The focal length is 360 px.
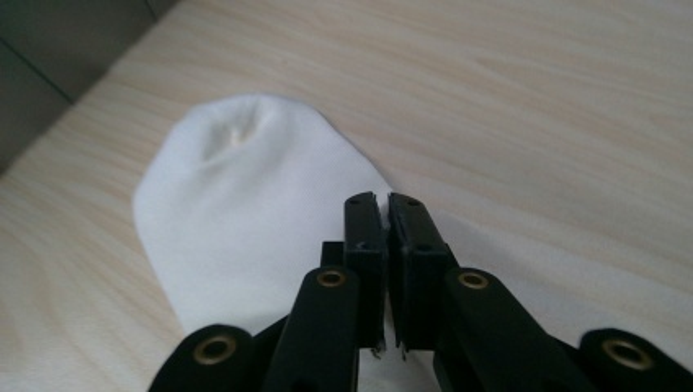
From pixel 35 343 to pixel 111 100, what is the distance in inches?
4.04

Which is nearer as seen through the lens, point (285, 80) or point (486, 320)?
point (486, 320)

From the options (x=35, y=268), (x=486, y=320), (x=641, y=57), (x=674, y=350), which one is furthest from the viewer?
(x=641, y=57)

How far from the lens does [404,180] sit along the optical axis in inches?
5.34

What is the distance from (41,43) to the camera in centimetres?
13.7

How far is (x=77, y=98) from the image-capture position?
159mm

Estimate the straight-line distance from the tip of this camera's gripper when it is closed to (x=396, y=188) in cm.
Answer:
2.6

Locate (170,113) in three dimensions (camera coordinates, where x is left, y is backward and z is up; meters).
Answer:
(0.077, -0.156, 0.036)

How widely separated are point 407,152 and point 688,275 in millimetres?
100

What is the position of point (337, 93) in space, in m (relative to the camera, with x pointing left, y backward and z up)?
(0.004, -0.154, 0.044)

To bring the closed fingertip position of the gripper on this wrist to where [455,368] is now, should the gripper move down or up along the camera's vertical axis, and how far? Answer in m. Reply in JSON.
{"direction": "down", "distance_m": 0.025}

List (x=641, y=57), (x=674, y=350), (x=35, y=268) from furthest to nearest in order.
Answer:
(x=641, y=57) → (x=35, y=268) → (x=674, y=350)

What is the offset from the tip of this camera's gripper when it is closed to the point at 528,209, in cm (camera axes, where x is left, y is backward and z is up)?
(-5.7, -1.5, 0.1)

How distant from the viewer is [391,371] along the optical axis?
8.6cm

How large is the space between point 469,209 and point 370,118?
0.179 feet

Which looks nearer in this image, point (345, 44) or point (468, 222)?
point (468, 222)

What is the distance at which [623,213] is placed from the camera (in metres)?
0.124

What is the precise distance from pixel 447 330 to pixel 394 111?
10.1cm

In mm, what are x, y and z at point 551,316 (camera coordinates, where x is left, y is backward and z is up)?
(-65, -112, -38)

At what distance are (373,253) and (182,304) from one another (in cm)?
6.6

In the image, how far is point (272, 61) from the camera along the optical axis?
0.165 m

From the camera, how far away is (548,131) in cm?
14.0

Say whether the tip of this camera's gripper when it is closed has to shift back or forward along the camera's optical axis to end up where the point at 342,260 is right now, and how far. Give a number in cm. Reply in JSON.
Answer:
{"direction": "back", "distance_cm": 3.1}

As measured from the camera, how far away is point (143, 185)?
0.121m

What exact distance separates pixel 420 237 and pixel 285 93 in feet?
0.344

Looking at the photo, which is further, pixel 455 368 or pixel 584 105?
pixel 584 105

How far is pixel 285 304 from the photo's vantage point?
0.095 m
